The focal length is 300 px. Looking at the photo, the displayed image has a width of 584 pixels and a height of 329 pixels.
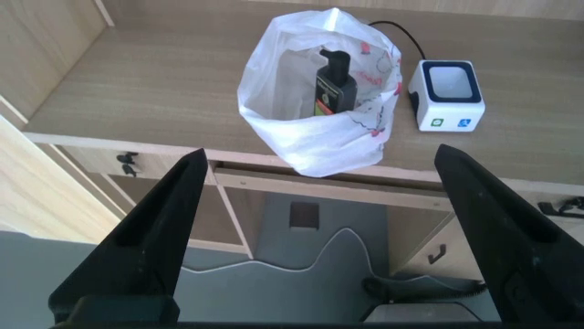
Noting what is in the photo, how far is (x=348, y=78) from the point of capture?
449 mm

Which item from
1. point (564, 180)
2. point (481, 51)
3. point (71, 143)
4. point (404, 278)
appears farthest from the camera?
point (404, 278)

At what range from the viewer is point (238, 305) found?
1032 mm

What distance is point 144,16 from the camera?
0.724 metres

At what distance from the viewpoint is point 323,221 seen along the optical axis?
3.903ft

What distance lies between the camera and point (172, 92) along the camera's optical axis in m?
0.575

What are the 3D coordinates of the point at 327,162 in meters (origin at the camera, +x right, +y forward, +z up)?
(0.050, 0.437, 0.014)

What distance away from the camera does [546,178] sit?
0.475 metres

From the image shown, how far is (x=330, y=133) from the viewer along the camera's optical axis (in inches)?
16.72

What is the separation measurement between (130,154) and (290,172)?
0.986ft

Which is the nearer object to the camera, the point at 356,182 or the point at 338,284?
the point at 356,182

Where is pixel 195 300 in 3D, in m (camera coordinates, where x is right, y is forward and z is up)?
(-0.333, 1.045, -0.440)

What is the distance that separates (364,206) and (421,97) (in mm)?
769

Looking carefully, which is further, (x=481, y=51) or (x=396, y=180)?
(x=481, y=51)

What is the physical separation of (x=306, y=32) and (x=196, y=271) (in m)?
0.901

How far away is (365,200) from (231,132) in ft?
0.956

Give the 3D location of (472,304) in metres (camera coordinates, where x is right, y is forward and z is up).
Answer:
(0.622, 1.047, -0.457)

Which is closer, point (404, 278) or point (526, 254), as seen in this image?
point (526, 254)

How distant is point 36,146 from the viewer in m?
0.569

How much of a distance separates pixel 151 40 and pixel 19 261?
1.042m

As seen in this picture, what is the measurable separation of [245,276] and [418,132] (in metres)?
0.810

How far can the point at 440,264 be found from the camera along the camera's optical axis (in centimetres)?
91.0

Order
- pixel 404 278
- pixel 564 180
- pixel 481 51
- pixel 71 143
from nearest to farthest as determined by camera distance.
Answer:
pixel 564 180 → pixel 71 143 → pixel 481 51 → pixel 404 278
